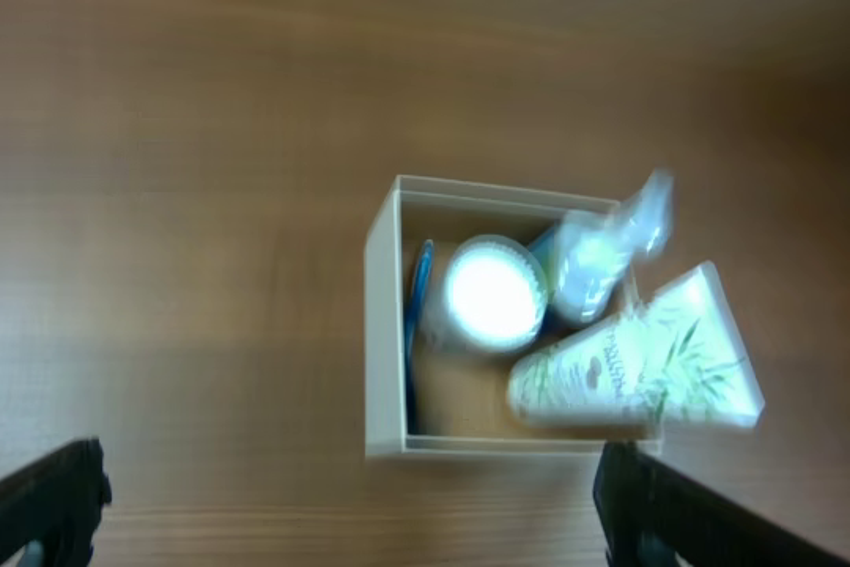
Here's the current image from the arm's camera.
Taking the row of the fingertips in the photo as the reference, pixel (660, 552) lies below it.
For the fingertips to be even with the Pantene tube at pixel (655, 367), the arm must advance 171 millimeters.
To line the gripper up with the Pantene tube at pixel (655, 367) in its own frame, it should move 174 millimeters to the right and 99 millimeters down.
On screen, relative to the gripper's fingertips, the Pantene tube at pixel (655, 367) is higher.
